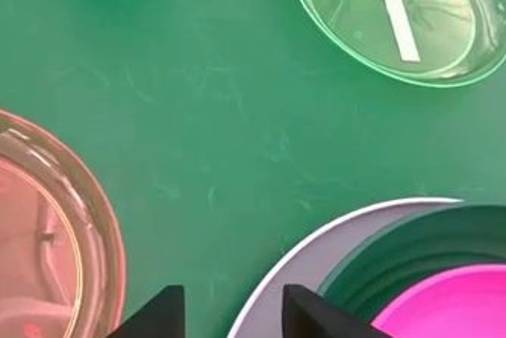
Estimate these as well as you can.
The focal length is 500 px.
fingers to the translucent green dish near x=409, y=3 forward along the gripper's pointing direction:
0.248 m
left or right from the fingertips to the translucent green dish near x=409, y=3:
Right
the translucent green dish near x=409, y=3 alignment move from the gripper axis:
Right by 0.133 m, up by 0.074 m
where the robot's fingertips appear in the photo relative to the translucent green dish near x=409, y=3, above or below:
Below
